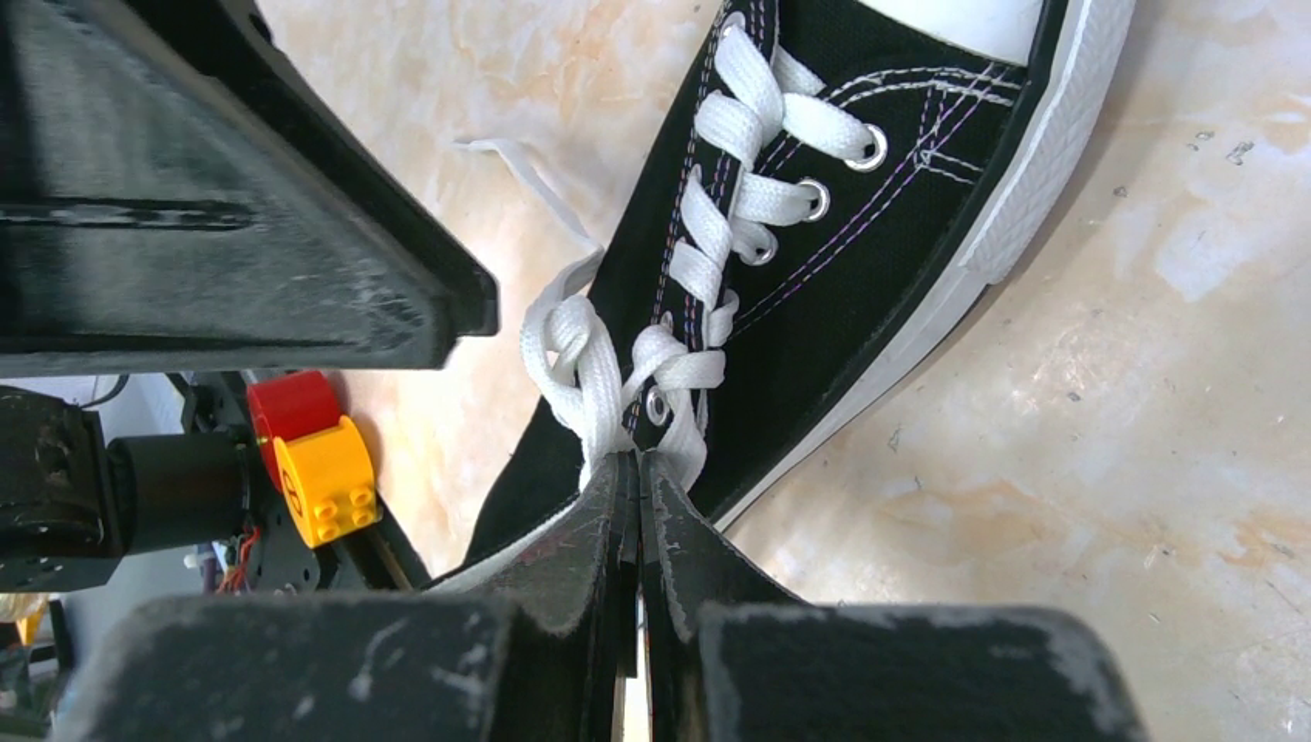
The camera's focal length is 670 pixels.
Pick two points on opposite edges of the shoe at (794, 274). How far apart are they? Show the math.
Physical size ≈ 8.5 cm
Endpoints: (640, 177), (923, 356)
Size in pixels = √((923 - 640)² + (356 - 177)²) = 335 px
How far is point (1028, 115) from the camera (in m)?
0.124
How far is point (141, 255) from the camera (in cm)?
10.7
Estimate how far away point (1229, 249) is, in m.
0.127
